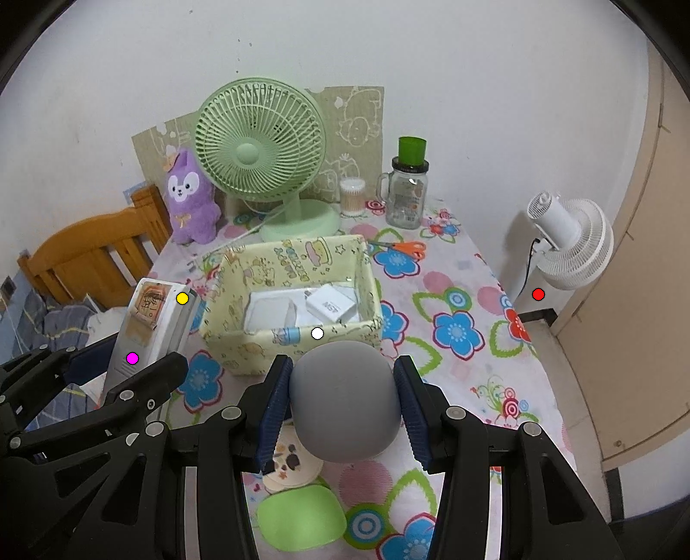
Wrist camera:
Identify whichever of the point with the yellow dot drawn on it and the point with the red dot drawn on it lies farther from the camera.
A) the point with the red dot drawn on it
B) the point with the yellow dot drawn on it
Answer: A)
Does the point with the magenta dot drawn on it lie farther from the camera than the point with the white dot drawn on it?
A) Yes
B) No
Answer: B)
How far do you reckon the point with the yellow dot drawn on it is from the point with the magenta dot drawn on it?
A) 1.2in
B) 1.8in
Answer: B)
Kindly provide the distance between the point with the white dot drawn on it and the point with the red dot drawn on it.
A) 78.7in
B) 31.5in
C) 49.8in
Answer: C)
